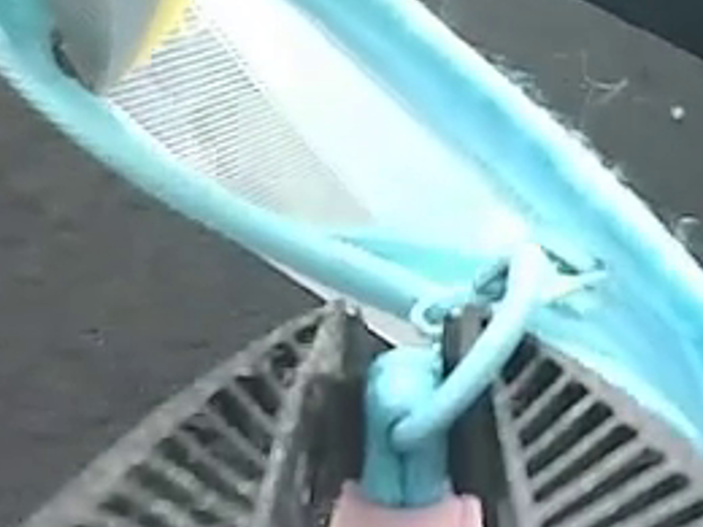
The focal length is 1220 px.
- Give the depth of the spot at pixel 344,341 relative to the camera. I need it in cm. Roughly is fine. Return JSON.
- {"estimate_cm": 13}
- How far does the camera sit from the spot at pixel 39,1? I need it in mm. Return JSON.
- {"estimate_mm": 183}
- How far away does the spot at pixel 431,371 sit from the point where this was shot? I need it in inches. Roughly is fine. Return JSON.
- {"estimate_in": 5}
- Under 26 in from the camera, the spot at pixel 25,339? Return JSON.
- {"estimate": true}
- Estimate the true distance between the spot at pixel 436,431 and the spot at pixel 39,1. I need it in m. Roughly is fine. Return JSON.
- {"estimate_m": 0.09}
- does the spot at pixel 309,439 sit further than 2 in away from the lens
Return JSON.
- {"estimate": true}
